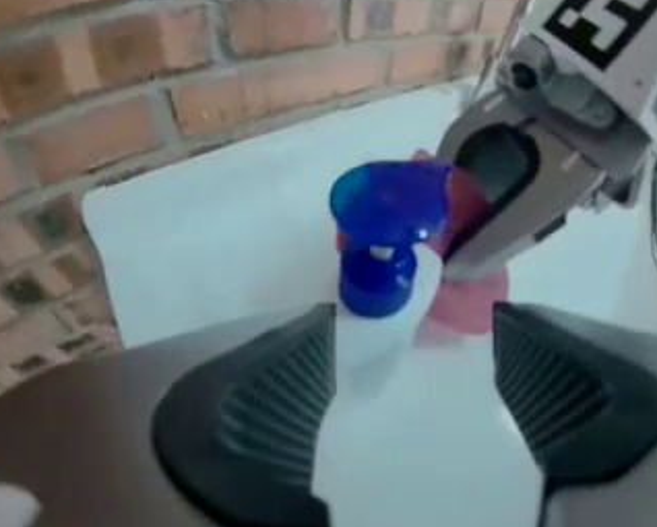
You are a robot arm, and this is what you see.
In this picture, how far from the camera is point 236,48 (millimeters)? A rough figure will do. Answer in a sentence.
I'd say 220 mm.
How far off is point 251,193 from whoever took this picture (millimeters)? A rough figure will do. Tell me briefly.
304 mm.
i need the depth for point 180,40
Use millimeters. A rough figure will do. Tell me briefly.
About 195 mm from the camera.
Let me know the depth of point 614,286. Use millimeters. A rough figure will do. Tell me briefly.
Around 260 mm.
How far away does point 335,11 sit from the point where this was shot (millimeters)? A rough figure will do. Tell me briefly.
232 mm from the camera.
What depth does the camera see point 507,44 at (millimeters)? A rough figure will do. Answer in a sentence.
The camera is 302 mm from point 507,44.
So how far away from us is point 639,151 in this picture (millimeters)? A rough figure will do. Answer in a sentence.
Its depth is about 90 mm.
